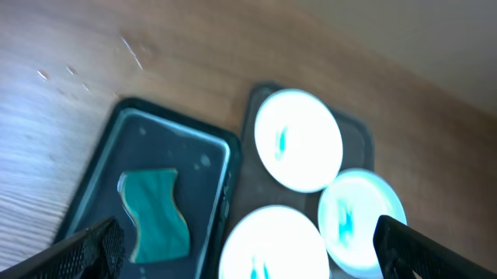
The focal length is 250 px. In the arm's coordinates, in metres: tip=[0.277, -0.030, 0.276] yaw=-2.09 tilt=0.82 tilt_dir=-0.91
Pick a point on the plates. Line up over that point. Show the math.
Plates: pixel (299, 139)
Going straight down, the gripper lands at: (169, 216)
Offset right in the image ≈ 0.220 m
Offset up in the image ≈ 0.139 m
Image right, in the arm's axes = (cos(yaw), sin(yaw)) = (cos(-2.09), sin(-2.09)) = (-0.496, -0.868)
Image up, in the arm's axes = (-sin(yaw), cos(yaw)) = (0.868, -0.496)
Move = offset right × image right + offset up × image up = 0.220 × (-0.496, -0.868) + 0.139 × (0.868, -0.496) = (0.012, -0.260) m
Goal = tip + move = (0.277, -0.030) + (0.012, -0.260) = (0.289, -0.290) m
Length of the move = √(0.012² + (-0.260)²) = 0.260 m
Already lined up (within 0.02 m)? 0.260 ≥ 0.02, so no
